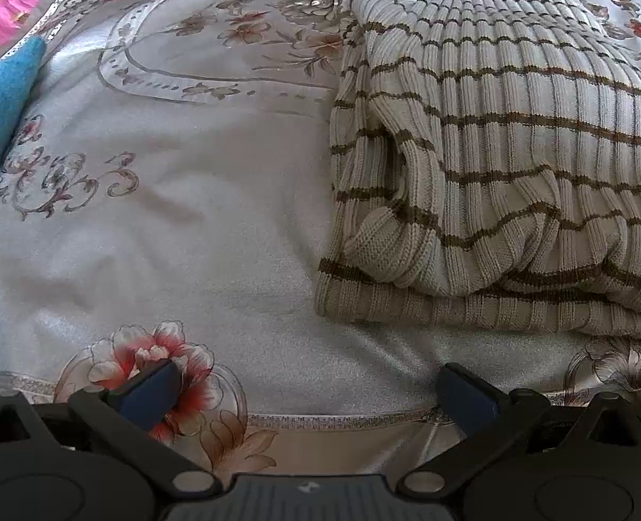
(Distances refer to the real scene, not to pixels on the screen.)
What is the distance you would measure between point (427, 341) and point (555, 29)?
188mm

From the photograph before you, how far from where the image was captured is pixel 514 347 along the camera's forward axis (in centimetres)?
13.8

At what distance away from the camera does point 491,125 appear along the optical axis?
0.471ft

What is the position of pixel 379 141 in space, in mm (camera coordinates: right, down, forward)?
(23, -47, 149)

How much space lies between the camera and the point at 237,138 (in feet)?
0.671

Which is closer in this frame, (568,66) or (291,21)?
(568,66)

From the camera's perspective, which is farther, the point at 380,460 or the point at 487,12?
the point at 487,12

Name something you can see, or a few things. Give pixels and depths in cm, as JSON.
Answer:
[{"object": "floral bedspread", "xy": [179, 203], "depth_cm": 18.4}]

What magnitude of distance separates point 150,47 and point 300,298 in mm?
287

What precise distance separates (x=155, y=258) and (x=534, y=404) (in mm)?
160

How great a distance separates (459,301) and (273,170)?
0.108 m

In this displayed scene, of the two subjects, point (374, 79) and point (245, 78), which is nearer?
point (374, 79)

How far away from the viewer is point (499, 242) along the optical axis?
0.126m

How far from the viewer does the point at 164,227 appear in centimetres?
17.7

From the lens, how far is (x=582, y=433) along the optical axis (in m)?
0.066

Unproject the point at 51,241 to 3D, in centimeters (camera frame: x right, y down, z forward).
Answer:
(-14.7, -1.2, 17.9)

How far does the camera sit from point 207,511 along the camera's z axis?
0.163 ft

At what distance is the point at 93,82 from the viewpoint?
0.274 metres
